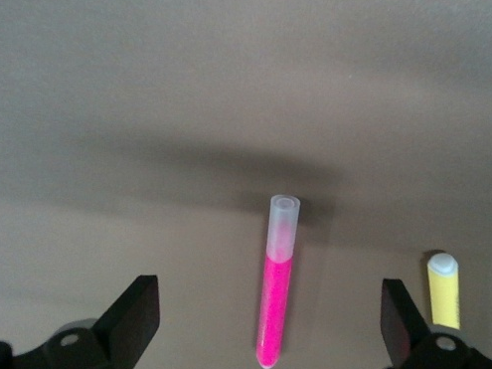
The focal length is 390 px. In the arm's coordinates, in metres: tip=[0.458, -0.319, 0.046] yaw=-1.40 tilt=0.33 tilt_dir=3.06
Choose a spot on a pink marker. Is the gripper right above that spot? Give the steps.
Pink marker: pixel (285, 206)
Spot straight below the gripper: (281, 236)
Offset right in the picture ≈ 0.002 m
Offset up in the picture ≈ 0.018 m
Picture right, in the arm's axes = (cos(yaw), sin(yaw)) = (cos(-1.40), sin(-1.40)) = (0.170, -0.985)
Picture up, in the arm's axes = (-sin(yaw), cos(yaw)) = (0.985, 0.170)
Move = offset right * picture right + offset up * picture up = 0.002 * (0.170, -0.985) + 0.018 * (0.985, 0.170) = (0.018, 0.001) m
Goal = tip + move = (0.458, -0.319) + (0.018, 0.001) = (0.476, -0.318) m
Distance to move = sqrt(0.018^2 + 0.001^2) = 0.018 m
Lined up (within 0.02 m)? 0.018 < 0.02, so yes
